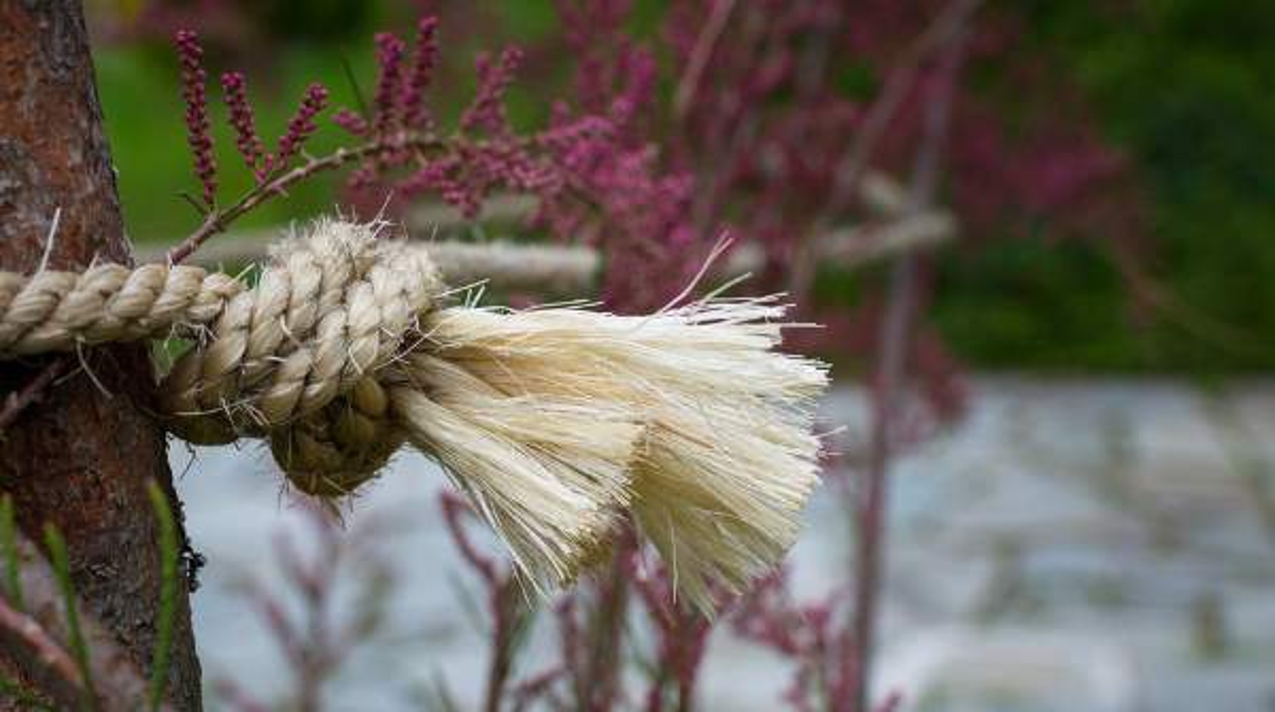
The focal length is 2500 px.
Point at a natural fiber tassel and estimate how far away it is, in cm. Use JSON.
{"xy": [681, 411], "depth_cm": 48.4}
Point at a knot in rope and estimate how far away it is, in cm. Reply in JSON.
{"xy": [309, 356], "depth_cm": 46.4}
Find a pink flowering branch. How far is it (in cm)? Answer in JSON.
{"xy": [196, 111], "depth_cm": 46.9}
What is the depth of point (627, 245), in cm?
60.1
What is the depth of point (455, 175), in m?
0.526
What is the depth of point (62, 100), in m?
0.451
